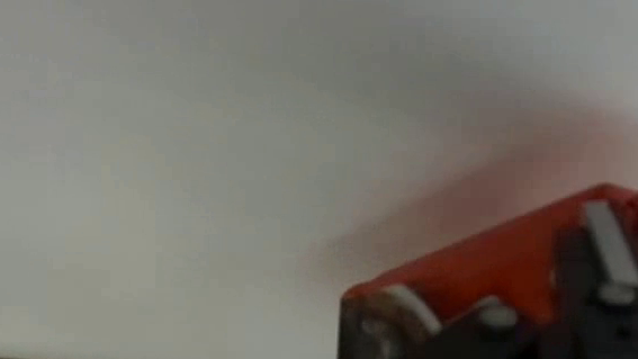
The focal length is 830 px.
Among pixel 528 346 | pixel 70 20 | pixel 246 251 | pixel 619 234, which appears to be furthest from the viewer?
pixel 246 251

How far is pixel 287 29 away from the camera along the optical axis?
0.17 meters

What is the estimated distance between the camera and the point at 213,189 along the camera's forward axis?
0.22m

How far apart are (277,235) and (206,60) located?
0.08 m

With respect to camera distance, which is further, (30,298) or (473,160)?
(30,298)

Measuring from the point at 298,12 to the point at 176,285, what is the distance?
134mm

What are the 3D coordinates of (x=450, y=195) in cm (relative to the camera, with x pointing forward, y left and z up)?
(22.5, -3.6, -0.4)

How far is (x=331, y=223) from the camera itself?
0.24 metres

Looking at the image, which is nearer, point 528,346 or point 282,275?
point 528,346

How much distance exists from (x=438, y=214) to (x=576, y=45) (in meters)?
0.08

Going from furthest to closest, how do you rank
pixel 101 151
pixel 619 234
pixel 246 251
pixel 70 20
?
pixel 246 251 → pixel 101 151 → pixel 70 20 → pixel 619 234

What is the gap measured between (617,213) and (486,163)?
0.189ft

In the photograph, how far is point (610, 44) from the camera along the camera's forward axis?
0.17 meters

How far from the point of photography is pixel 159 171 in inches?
8.50

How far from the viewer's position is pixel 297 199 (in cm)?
22.8

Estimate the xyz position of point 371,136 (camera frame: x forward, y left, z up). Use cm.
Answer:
(20.2, -1.3, 1.0)

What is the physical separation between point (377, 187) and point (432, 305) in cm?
6.3

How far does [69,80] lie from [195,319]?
5.22 inches

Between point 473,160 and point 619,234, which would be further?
point 473,160

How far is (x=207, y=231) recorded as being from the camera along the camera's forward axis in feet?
0.80

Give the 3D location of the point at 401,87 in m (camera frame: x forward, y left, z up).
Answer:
(0.184, -0.018, 0.021)

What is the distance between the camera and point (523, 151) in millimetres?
206

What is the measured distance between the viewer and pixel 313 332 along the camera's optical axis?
1.031 ft
